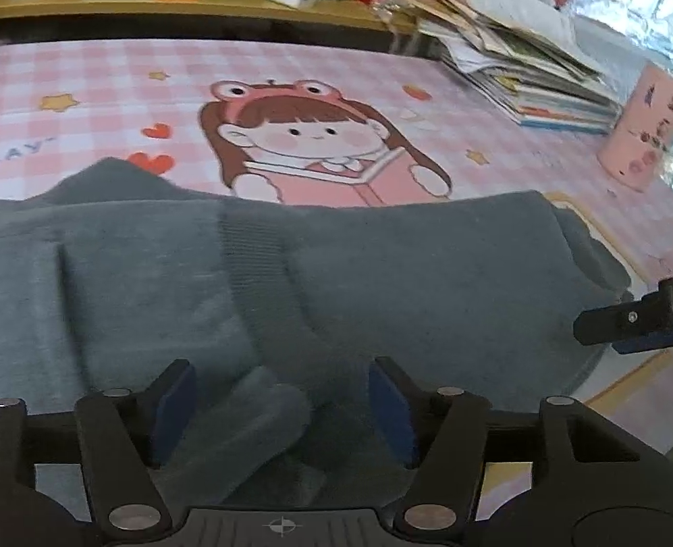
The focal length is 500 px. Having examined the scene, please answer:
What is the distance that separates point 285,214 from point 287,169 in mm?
97

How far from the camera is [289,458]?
0.180 metres

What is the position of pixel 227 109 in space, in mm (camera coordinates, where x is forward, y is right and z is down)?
(421, -95, -145)

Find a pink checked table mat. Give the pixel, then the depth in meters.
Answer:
(28, 99), 0.355 meters

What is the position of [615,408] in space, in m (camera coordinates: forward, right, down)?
(0.294, 0.190, 0.092)

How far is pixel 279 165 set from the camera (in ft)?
1.244

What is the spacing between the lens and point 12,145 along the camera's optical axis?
0.310 metres

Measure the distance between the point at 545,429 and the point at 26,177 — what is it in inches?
13.20

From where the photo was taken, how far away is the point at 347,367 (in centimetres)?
21.3

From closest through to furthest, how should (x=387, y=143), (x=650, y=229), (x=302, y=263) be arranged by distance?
(x=302, y=263) < (x=387, y=143) < (x=650, y=229)

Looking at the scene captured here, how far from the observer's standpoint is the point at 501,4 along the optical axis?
633 millimetres

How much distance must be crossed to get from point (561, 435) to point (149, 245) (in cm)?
17.1

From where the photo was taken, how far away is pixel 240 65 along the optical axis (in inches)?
19.67

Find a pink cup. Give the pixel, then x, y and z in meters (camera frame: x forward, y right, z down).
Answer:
[645,133], at (0.533, 0.396, -0.168)

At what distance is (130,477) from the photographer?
6.8 centimetres

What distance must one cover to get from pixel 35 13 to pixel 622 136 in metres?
0.727

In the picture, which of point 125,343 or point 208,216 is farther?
point 208,216

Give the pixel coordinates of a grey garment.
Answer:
(176, 295)

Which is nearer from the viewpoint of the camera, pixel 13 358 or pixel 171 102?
pixel 13 358

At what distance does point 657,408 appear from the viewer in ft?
1.001
